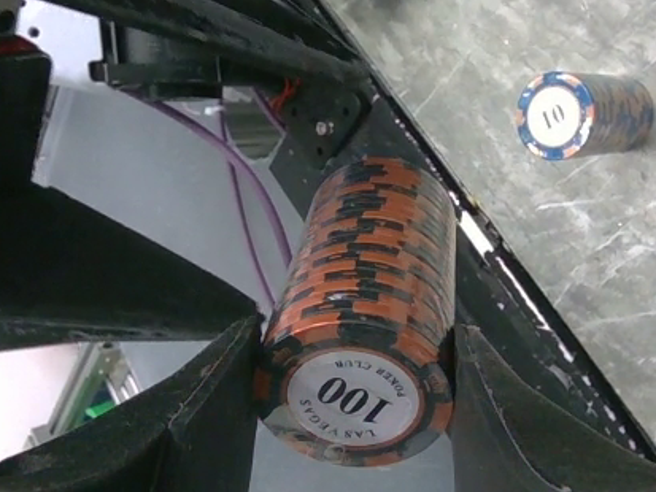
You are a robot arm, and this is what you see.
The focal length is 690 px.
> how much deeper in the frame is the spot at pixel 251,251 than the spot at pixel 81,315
17.6 in
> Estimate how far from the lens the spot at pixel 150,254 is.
7.3 in
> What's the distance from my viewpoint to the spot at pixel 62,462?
2.9 in
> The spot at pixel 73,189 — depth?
34.2 in
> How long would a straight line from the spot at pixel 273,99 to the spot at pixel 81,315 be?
15.7 in
